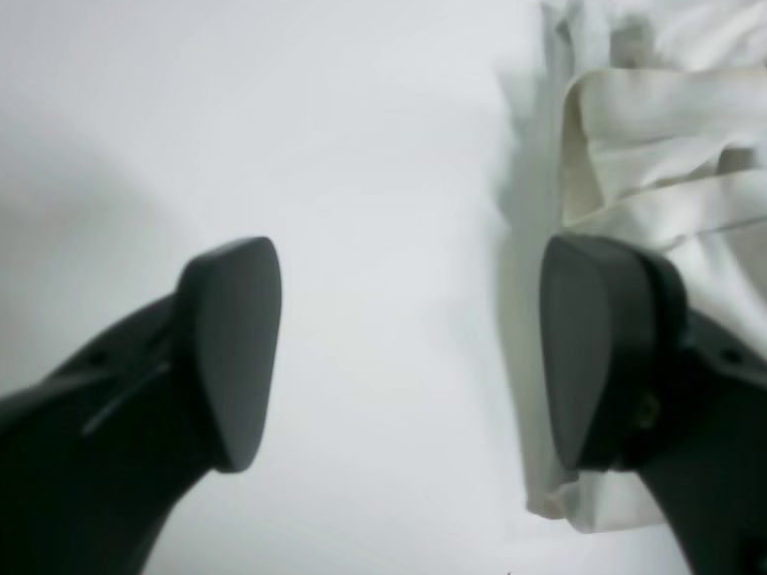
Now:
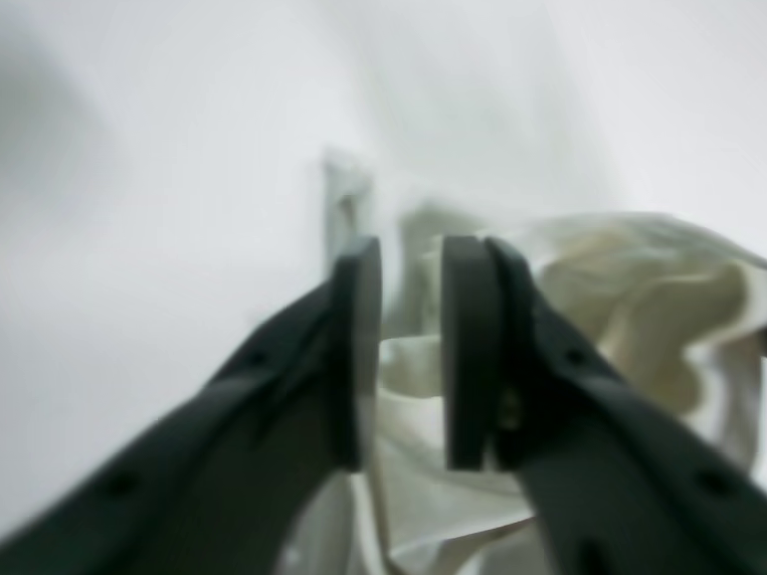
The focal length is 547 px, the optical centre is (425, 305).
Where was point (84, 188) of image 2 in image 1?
[430, 92]
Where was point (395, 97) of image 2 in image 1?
[611, 0]
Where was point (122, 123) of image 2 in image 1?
[443, 50]
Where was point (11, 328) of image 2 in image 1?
[408, 177]
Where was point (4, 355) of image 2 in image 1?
[407, 193]
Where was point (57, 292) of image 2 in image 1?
[427, 155]
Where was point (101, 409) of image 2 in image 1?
[461, 224]
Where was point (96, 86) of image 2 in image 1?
[425, 31]
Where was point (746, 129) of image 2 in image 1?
out of view
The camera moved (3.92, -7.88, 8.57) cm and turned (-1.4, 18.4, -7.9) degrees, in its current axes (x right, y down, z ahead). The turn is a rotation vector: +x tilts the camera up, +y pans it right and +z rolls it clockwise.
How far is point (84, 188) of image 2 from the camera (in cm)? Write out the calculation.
Match in image 1: (430, 92)
Lens distortion: small
With the camera's turn undone = (430, 92) rotated by (1.4, -18.4, 7.9) degrees = (281, 57)
Shift in x = 281 - 84 = 197 px
Pixels from centre = 281 - 425 = -144 px
Depth = (focal length · move right - pixels from centre · move ahead) / shift = (547 · 3.92 - (-144) · 8.57) / 197 = (2144.24 - (-1234.08)) / 197 = 3378.32 / 197 = 17.1 cm
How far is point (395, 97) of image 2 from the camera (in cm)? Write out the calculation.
Match in image 1: (611, 0)
Lens distortion: small
With the camera's turn undone = (611, 0) rotated by (1.4, -18.4, 7.9) degrees = (469, 18)
Shift in y = 18 - 97 = -79 px
Pixels from centre = 18 - 305 = -287 px
Depth = (focal length · move down - pixels from centre · move ahead) / shift = (547 · (-7.88) - (-287) · 8.57) / (-79) = (-4310.36 - (-2459.59)) / (-79) = -1850.77 / (-79) = 23.4 cm
